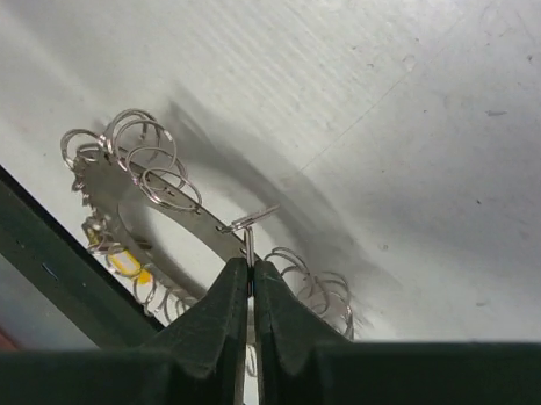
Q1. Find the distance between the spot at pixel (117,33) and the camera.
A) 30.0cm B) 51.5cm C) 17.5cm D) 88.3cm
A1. C)

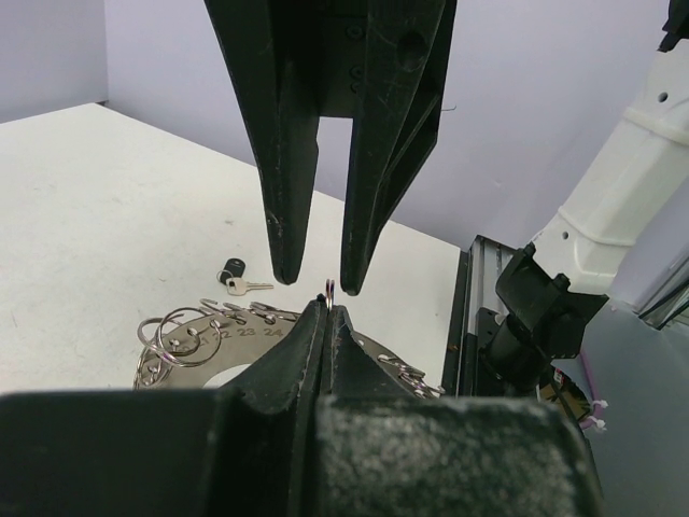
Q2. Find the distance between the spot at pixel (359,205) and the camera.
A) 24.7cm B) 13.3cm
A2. B)

